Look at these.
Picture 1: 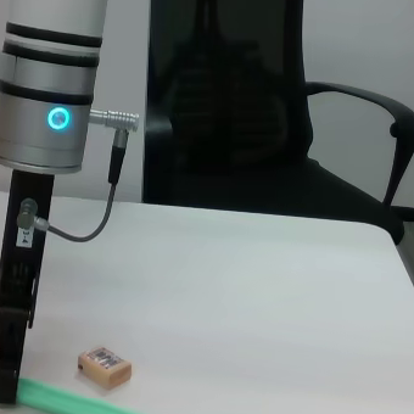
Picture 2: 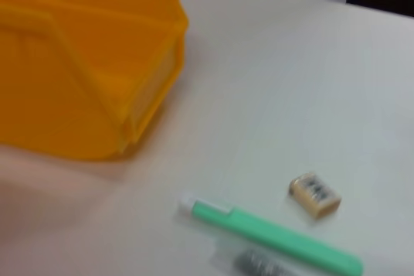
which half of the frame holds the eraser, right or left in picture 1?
Left.
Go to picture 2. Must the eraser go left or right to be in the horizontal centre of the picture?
Left.
